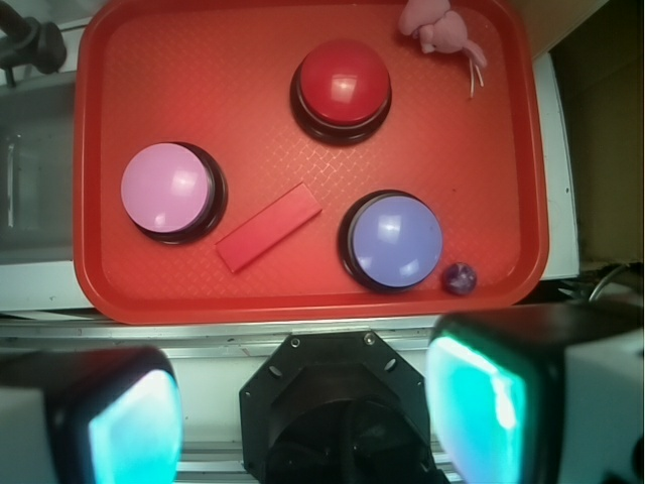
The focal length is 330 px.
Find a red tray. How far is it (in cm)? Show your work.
Location: (191, 71)
Edges: (75, 162), (542, 162)
Apparent span = 542 − 75 = 467 px
Real span ≈ 40.7 cm
Distance from the camera = focal length × real span / apparent span = 330 × 40.7 / 467 = 28.8 cm
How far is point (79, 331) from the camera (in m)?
0.274
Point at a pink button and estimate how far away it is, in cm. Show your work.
Location: (166, 186)
Edges: (133, 220), (197, 157)
Apparent span = √((197 − 133)² + (220 − 157)²) = 90 px
Real span ≈ 7.0 cm
Distance from the camera = focal length × real span / apparent span = 330 × 7.0 / 90 = 25.7 cm
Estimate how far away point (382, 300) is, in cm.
27.8
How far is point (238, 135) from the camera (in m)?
0.290
